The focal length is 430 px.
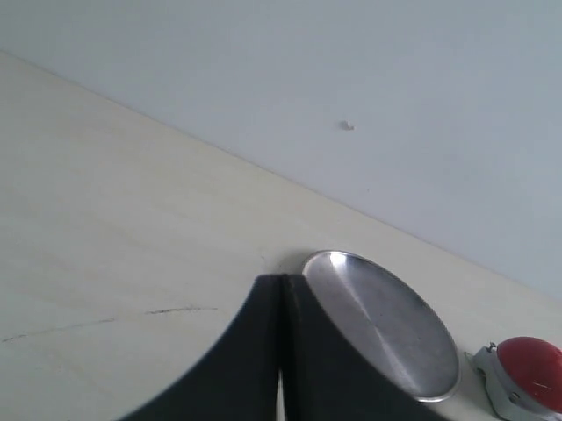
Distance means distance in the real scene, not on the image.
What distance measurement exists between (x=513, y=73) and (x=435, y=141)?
132 mm

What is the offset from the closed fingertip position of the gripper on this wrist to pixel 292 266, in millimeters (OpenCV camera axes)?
(14, 56, 384)

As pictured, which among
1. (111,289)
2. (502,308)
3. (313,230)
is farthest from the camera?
(502,308)

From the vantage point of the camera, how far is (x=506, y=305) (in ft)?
2.221

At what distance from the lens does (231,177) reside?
2.017ft

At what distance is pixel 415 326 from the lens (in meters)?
0.506

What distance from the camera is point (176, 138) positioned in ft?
2.089

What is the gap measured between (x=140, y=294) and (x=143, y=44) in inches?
14.79

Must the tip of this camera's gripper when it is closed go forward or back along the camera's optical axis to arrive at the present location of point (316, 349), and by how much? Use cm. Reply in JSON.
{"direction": "back", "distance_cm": 4.0}

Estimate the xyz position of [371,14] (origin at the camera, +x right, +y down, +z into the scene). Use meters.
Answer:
(0.117, -0.227, 0.560)

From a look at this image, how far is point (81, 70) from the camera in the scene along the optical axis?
2.040ft

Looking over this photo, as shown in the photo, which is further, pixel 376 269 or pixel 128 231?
pixel 376 269

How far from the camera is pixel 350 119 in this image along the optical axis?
63.5 cm

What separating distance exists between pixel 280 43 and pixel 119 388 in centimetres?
45.5

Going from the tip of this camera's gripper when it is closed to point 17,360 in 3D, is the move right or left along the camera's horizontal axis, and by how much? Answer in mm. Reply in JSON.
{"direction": "left", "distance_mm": 169}

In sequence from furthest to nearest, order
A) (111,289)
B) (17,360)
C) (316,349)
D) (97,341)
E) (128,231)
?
(128,231) → (111,289) → (97,341) → (17,360) → (316,349)

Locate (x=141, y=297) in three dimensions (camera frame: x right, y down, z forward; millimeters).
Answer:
(-116, 90, 365)

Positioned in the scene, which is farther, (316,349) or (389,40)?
(389,40)

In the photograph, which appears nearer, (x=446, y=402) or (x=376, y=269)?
(x=446, y=402)

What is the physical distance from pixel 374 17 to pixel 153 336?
460 mm

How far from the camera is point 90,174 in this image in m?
0.472

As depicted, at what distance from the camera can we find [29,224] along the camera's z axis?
37.6 cm

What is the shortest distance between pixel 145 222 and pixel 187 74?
0.259 m

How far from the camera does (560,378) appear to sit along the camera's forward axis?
1.438 feet

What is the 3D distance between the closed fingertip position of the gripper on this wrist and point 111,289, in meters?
0.281

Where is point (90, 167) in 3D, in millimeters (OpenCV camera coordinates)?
(-211, -26, 484)
